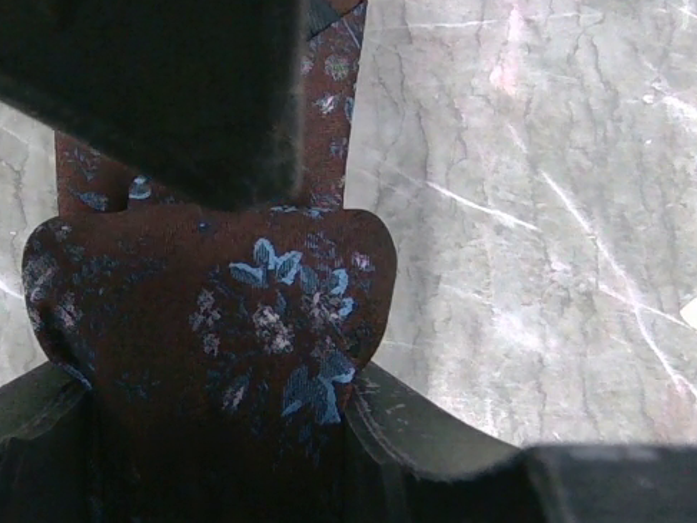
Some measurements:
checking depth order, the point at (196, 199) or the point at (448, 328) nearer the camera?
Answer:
point at (196, 199)
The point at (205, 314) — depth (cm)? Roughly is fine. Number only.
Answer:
10
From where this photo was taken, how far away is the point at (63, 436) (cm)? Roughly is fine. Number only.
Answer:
7
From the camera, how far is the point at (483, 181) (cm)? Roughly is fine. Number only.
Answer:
17
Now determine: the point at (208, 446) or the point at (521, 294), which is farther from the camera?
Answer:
point at (521, 294)
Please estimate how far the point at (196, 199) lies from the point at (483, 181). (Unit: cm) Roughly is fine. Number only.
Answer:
11
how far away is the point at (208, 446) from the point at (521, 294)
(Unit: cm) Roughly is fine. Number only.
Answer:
10
